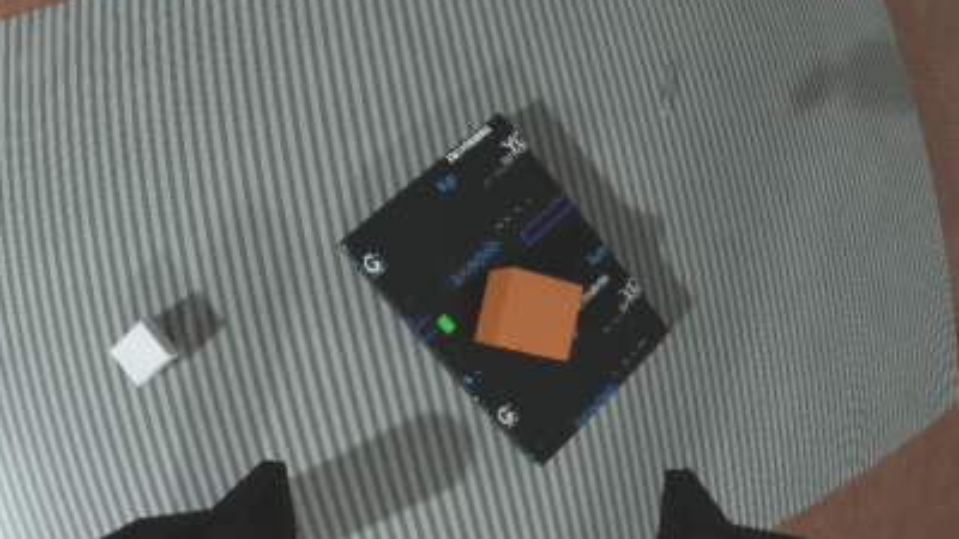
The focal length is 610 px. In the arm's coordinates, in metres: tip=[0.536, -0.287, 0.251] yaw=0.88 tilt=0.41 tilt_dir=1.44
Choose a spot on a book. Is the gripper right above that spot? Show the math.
Book: at (451, 269)
Where the gripper would land: (353, 371)
Error right in the picture: about 0.062 m
Error up in the picture: about 0.069 m
Picture right, in the arm's axes = (cos(yaw), sin(yaw)) = (cos(0.88), sin(0.88)) = (0.637, 0.771)
Picture up, in the arm's axes = (-sin(yaw), cos(yaw)) = (-0.771, 0.637)
Move = error right * picture right + error up * picture up = 0.062 * (0.637, 0.771) + 0.069 * (-0.771, 0.637) = (-0.014, 0.092) m
New position = tip + move = (0.536, -0.287) + (-0.014, 0.092) = (0.522, -0.195) m
Distance to move = sqrt((-0.014)^2 + 0.092^2) = 0.093 m
Lined up (within 0.02 m)? 0.093 >= 0.02, so no
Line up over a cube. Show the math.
Cube: at (528, 312)
Where the gripper would land: (353, 371)
Error right in the picture: about 0.097 m
Error up in the picture: about 0.043 m
Picture right, in the arm's axes = (cos(yaw), sin(yaw)) = (cos(0.88), sin(0.88)) = (0.637, 0.771)
Picture up, in the arm's axes = (-sin(yaw), cos(yaw)) = (-0.771, 0.637)
Move = error right * picture right + error up * picture up = 0.097 * (0.637, 0.771) + 0.043 * (-0.771, 0.637) = (0.029, 0.102) m
New position = tip + move = (0.536, -0.287) + (0.029, 0.102) = (0.565, -0.185) m
Distance to move = sqrt(0.029^2 + 0.102^2) = 0.106 m
Lined up already (within 0.02 m)? 0.106 >= 0.02, so no
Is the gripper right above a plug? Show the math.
Plug: at (667, 87)
Where the gripper would land: (353, 371)
Error right in the picture: about 0.252 m
Error up in the picture: about 0.232 m
Picture right, in the arm's axes = (cos(yaw), sin(yaw)) = (cos(0.88), sin(0.88)) = (0.637, 0.771)
Picture up, in the arm's axes = (-sin(yaw), cos(yaw)) = (-0.771, 0.637)
Move = error right * picture right + error up * picture up = 0.252 * (0.637, 0.771) + 0.232 * (-0.771, 0.637) = (-0.018, 0.342) m
New position = tip + move = (0.536, -0.287) + (-0.018, 0.342) = (0.518, 0.055) m
Distance to move = sqrt((-0.018)^2 + 0.342^2) = 0.342 m
Lined up (within 0.02 m)? 0.342 >= 0.02, so no
